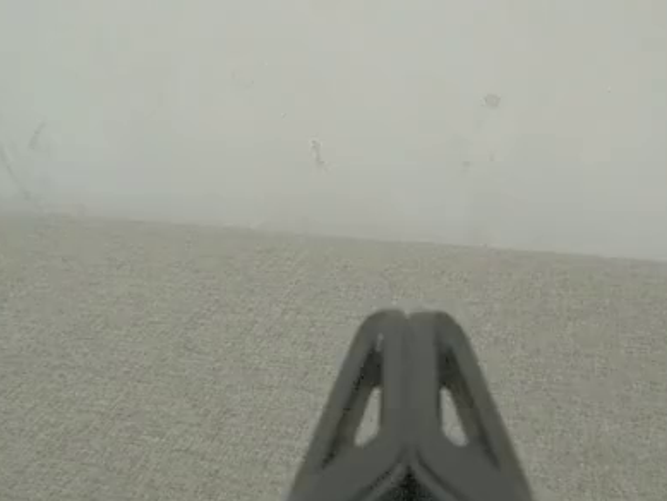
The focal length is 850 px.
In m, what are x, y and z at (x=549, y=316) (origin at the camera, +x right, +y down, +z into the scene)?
(0.101, 0.031, 0.389)

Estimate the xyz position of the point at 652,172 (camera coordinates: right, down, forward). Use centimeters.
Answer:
(21.3, -5.1, 54.5)

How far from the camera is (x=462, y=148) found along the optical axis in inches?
22.83

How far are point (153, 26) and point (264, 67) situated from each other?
8.5cm

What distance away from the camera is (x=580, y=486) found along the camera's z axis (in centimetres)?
29.1

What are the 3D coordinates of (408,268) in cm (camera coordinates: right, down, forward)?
(4.0, 1.0, 43.8)

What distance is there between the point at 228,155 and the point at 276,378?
32.1cm

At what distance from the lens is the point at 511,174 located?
577mm

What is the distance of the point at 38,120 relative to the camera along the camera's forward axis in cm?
69.0

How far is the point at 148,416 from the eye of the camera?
338mm

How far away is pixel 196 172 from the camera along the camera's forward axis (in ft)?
2.180

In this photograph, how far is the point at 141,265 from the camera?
0.454 m

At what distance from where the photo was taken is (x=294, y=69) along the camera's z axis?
0.589m

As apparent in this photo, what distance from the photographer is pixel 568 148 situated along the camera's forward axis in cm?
55.4

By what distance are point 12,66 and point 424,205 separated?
334 mm

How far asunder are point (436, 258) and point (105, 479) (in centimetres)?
20.7
